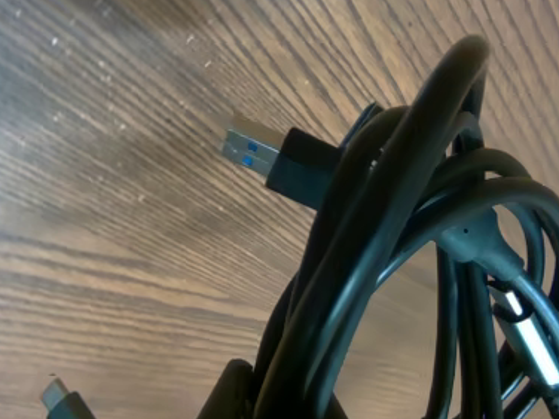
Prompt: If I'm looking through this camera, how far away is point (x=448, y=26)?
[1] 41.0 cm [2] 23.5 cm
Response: 2

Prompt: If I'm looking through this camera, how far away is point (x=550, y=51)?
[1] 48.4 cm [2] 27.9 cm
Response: 2

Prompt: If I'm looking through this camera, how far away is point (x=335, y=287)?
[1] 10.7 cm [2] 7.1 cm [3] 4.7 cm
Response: 2

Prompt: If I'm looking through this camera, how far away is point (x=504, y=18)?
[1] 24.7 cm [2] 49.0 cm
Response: 1

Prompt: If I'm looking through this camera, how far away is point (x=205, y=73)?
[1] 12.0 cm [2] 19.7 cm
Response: 2

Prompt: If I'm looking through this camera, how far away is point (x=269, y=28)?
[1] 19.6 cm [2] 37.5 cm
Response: 1

